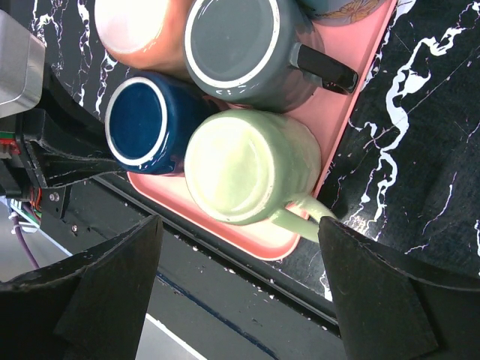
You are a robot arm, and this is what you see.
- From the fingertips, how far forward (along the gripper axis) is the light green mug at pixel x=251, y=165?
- 5.1 centimeters
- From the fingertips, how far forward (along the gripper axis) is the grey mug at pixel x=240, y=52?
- 10.5 centimeters
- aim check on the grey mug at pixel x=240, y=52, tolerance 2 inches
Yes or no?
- yes
